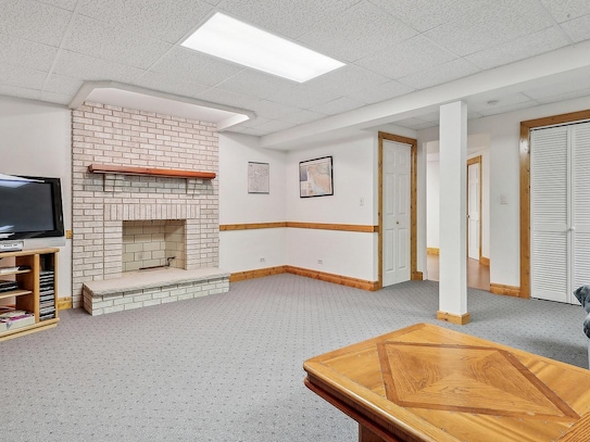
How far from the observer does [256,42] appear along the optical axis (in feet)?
9.36

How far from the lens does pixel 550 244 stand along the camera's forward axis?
424 cm

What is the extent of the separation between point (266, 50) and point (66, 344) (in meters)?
2.92

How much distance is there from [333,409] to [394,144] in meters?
4.13

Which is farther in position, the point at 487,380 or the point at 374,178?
the point at 374,178

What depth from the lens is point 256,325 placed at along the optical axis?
3.51 m

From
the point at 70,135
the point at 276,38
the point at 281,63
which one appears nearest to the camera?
the point at 276,38

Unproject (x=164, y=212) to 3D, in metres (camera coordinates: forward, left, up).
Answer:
(4.85, 1.71, 0.12)

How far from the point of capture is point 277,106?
14.1ft

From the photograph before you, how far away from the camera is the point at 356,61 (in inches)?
117

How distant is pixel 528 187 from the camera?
4.37m

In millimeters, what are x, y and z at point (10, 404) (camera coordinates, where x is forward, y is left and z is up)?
(2139, 1637, -1056)

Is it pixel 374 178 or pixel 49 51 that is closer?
pixel 49 51

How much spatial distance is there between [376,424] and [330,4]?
7.11 ft

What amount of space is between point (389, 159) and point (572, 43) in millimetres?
2710

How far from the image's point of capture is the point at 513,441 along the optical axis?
1031 mm

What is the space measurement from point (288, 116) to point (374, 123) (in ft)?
3.65

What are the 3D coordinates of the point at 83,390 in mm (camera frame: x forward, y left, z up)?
(2292, 1308, -1046)

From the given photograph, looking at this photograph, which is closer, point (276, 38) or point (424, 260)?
point (276, 38)

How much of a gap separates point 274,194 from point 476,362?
16.0 ft

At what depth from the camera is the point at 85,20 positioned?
91.4 inches

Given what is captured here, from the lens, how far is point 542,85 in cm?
300

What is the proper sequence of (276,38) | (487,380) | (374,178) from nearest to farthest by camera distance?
(487,380), (276,38), (374,178)
